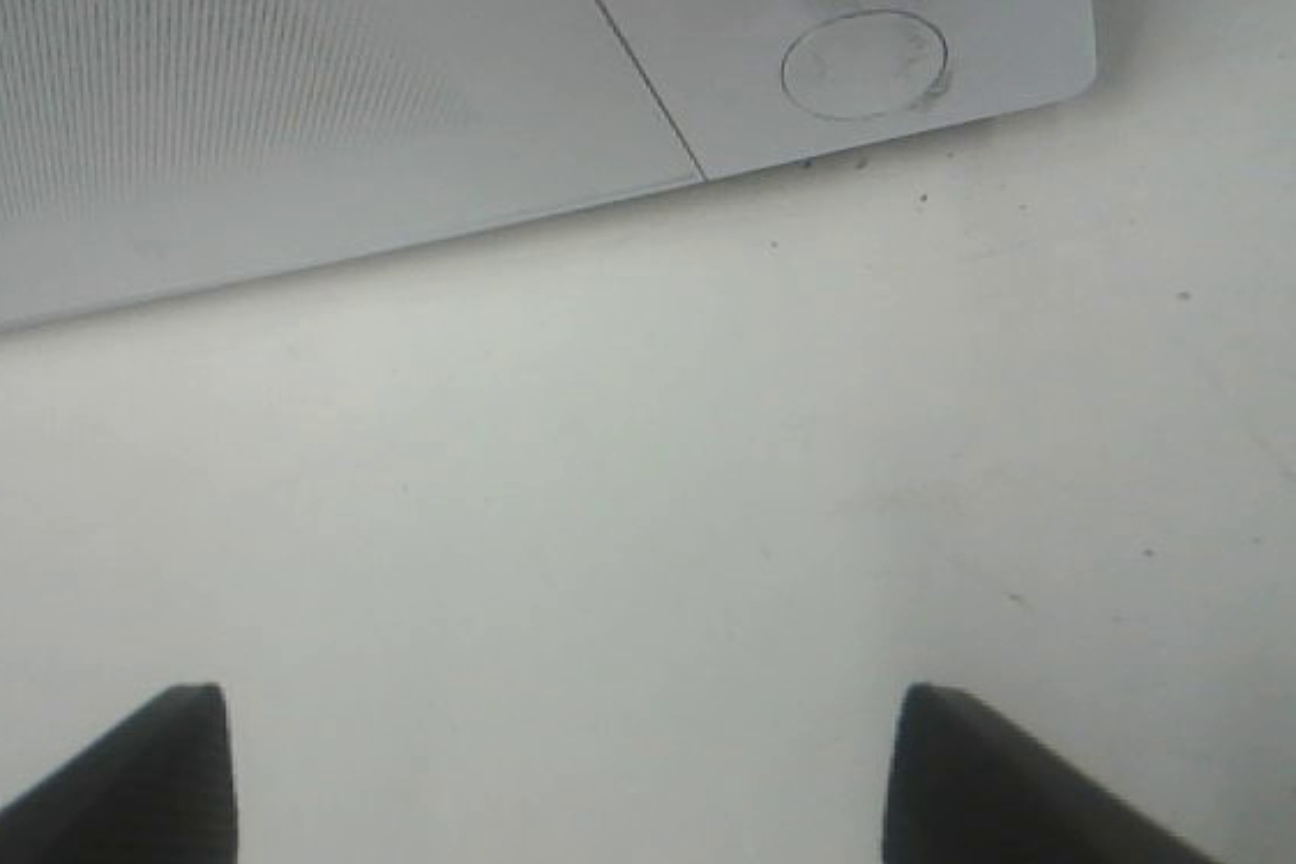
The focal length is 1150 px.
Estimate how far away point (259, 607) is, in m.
0.35
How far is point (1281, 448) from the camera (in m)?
0.24
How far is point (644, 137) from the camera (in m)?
0.28
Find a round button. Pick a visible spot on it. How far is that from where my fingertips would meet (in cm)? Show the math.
Where the fingertips would meet: at (560, 770), depth ≈ 12.0 cm
Round button: at (868, 65), depth ≈ 25.6 cm
Forward = object depth - fingertip depth = 25.6 - 12.0 = 13.6 cm
Right of the fingertips ≈ 6.8 cm
Down from the fingertips ≈ -12.1 cm
Straight-line distance = sqrt(forward^2 + right^2 + down^2) = sqrt(13.6^2 + 6.8^2 + (-12.1)^2) = 19.4 cm
